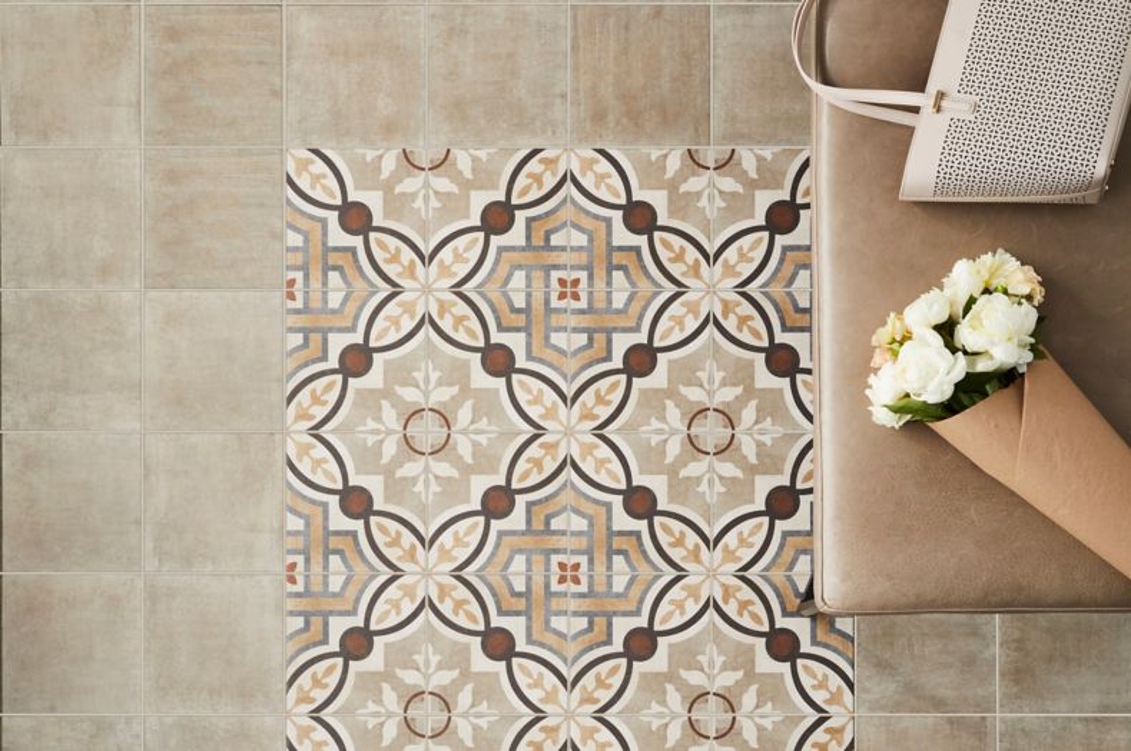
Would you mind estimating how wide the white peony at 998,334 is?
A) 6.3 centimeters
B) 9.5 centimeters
B
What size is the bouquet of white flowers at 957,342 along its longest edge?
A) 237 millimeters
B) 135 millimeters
A
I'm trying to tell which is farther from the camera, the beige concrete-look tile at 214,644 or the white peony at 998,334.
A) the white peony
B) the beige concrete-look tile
B
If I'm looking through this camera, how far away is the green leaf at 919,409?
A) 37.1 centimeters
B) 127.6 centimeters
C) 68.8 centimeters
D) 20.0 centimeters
B
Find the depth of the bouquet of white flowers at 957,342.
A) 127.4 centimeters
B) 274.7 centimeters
A
